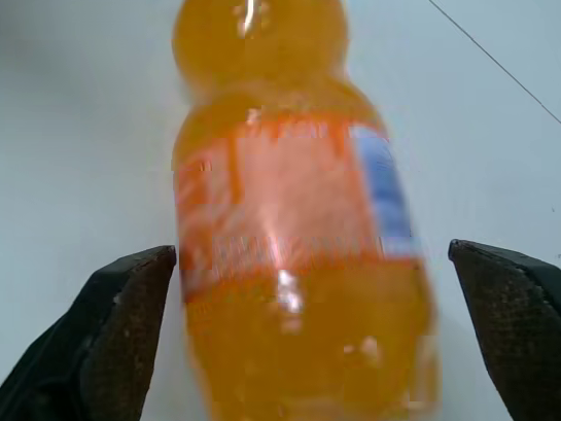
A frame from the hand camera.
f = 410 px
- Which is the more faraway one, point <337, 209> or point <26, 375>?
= point <337, 209>
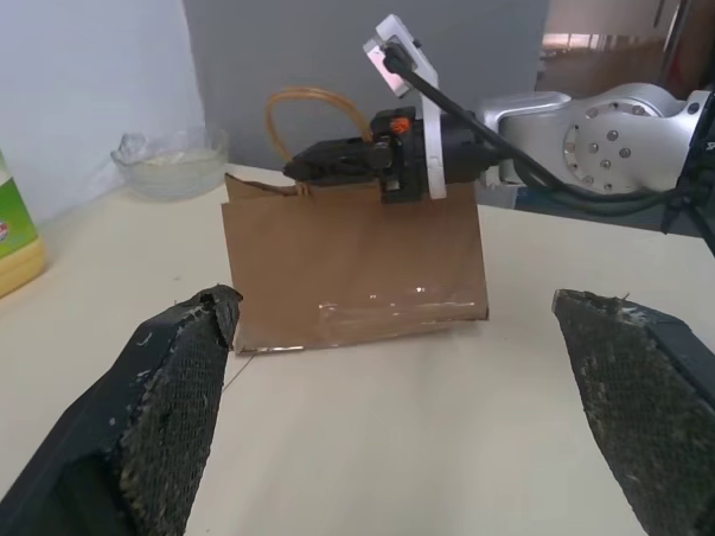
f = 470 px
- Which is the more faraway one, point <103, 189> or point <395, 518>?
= point <103, 189>
